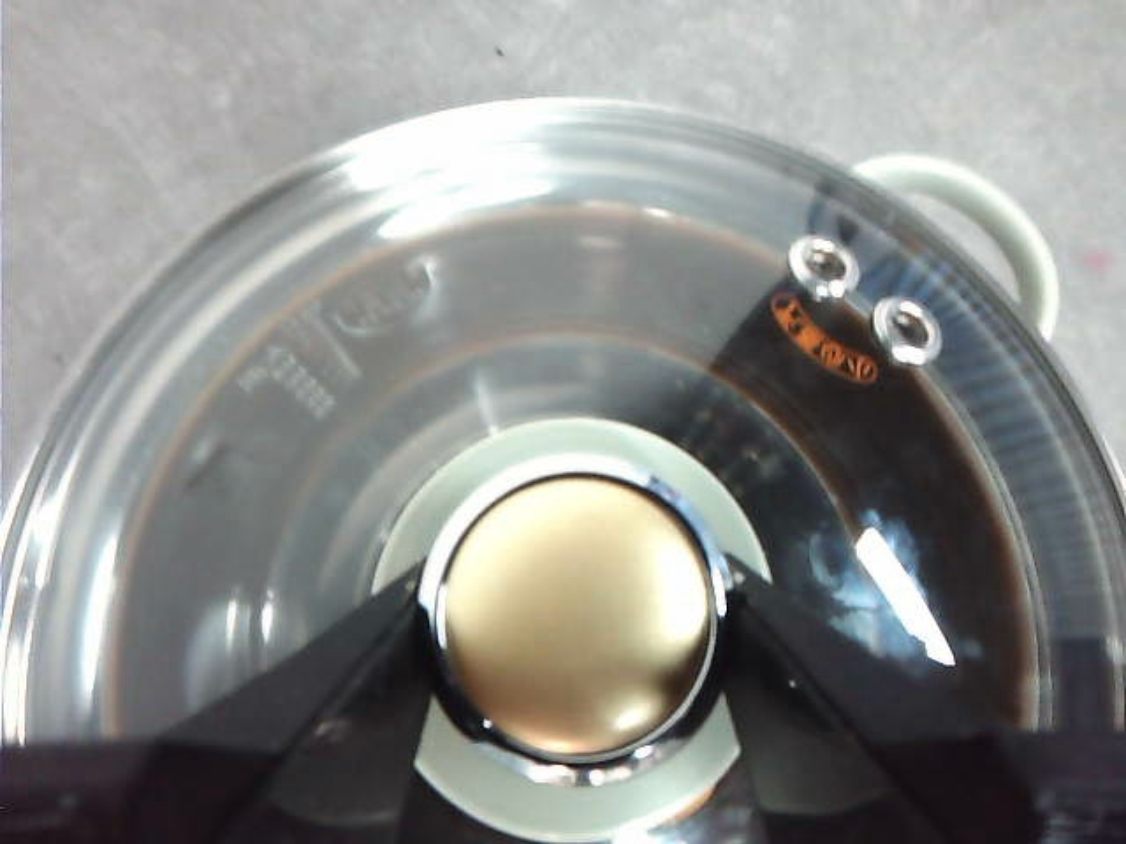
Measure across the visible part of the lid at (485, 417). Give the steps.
Real size ≈ 20.1 cm
Edge pixels: (53, 423), (1079, 411)
Size in pixels = √((1079 - 53)² + (423 - 411)²) = 1026 px
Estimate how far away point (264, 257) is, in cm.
16.4
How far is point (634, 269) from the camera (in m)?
0.177
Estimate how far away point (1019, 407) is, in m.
0.169
